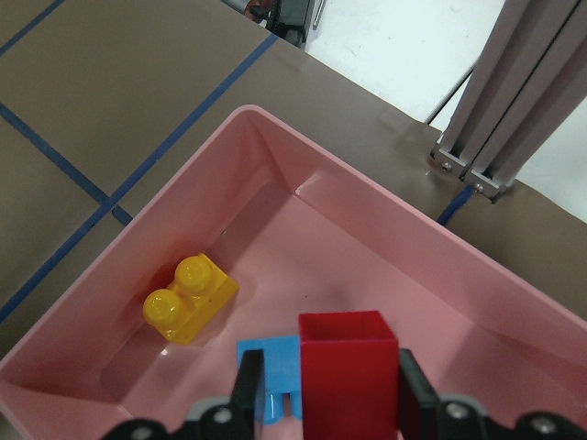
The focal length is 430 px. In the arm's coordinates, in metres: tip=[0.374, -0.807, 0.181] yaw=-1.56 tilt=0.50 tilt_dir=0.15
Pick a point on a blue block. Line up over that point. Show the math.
Blue block: at (280, 350)
Spot straight below the gripper: (326, 373)
Gap right in the image ≈ -0.035 m
Gap up in the image ≈ 0.021 m
Image right, in the arm's axes = (cos(yaw), sin(yaw)) = (cos(-1.56), sin(-1.56)) = (0.011, -1.000)
Image up, in the arm's axes = (-sin(yaw), cos(yaw)) = (1.000, 0.011)
Move = gap right · image right + gap up · image up = -0.035 · (0.011, -1.000) + 0.021 · (1.000, 0.011) = (0.021, 0.035) m
Target = tip + move = (0.374, -0.807) + (0.021, 0.035) = (0.395, -0.772) m
Distance to move = √(0.021² + 0.035²) = 0.041 m
Already lined up (within 0.02 m)? 0.041 ≥ 0.02, so no
